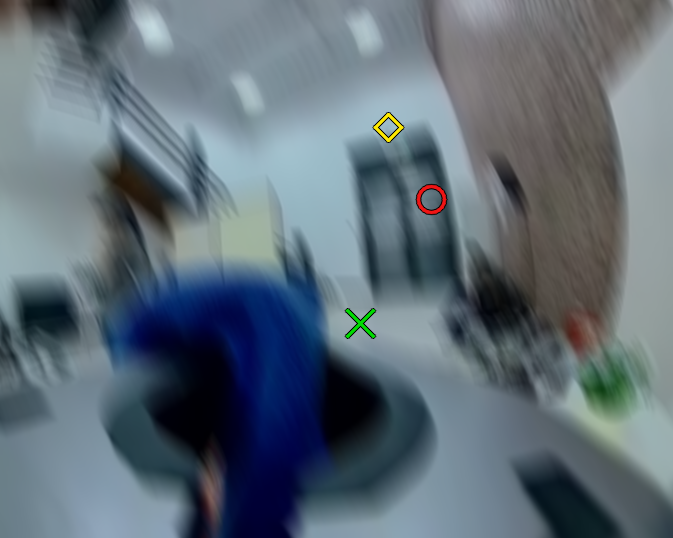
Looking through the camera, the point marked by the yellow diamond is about 4.74 m away.
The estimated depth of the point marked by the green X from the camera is 3.67 m.
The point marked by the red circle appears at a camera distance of 4.86 m.
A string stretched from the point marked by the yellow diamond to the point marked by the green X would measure 4.13 m.
